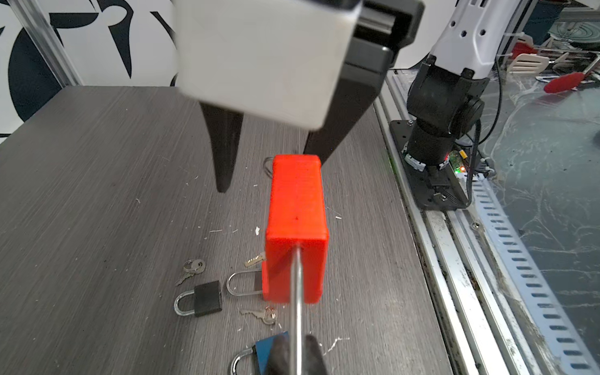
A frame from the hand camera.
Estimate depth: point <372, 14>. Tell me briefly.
Roughly 0.113 m.
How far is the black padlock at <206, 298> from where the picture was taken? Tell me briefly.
Roughly 0.296 m from the viewpoint.
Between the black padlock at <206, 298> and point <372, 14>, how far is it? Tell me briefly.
Approximately 0.290 m.
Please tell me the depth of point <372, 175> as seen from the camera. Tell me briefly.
The camera is 0.448 m from point <372, 175>.
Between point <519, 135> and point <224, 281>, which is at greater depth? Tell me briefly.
Point <519, 135>, by depth.
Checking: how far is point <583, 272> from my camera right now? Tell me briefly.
Close to 0.330 m.
